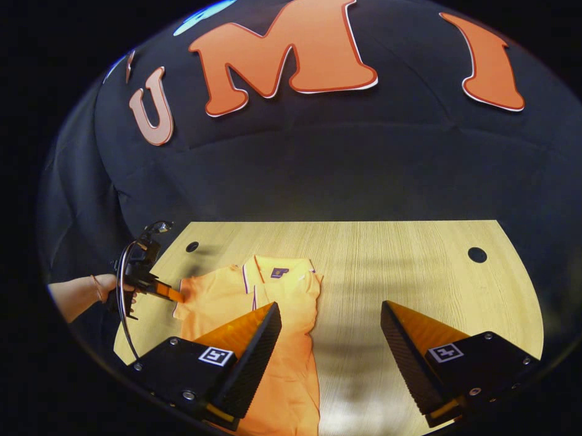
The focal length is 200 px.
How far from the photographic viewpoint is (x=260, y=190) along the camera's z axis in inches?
20.45

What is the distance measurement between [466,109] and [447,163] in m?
0.140

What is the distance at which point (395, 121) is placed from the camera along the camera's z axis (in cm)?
26.8

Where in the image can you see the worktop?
(410, 268)

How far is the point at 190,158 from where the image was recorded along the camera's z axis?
49.5 cm

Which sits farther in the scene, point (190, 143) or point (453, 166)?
point (190, 143)

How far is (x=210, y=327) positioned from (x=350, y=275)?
31.4 cm

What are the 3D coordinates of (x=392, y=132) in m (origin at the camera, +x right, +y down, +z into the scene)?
(0.173, -0.177, 0.288)

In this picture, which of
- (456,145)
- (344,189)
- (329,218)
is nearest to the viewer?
(456,145)

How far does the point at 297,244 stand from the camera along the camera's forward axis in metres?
0.497

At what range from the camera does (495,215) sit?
310 millimetres

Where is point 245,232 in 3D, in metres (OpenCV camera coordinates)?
(-0.141, 0.051, 0.602)

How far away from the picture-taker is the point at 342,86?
0.811 ft

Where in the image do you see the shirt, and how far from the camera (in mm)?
[295, 320], 301 mm

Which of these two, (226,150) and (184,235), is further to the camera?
(184,235)

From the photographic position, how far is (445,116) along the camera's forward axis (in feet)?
0.708

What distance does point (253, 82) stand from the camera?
11.16 inches

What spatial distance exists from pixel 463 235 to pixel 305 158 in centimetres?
43.3

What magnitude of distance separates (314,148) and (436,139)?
0.786 feet
